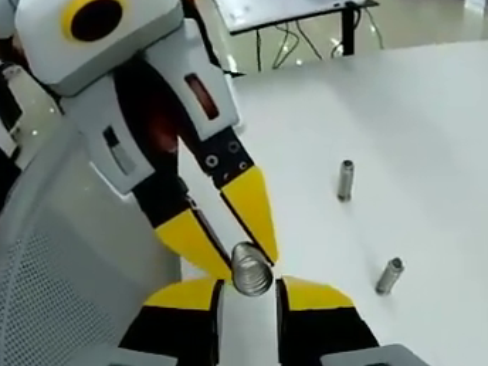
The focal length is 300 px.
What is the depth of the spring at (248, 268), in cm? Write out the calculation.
Physical span ≈ 1.8 cm
Edges: (232, 270), (272, 267)
Span in the image = √((272 - 232)² + (270 - 267)²) = 40 px
Depth = focal length × physical span / span in the image = 300 × 1.8 / 40 = 13.5 cm
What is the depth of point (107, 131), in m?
0.142
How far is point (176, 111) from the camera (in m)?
0.156
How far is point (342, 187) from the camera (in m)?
0.331
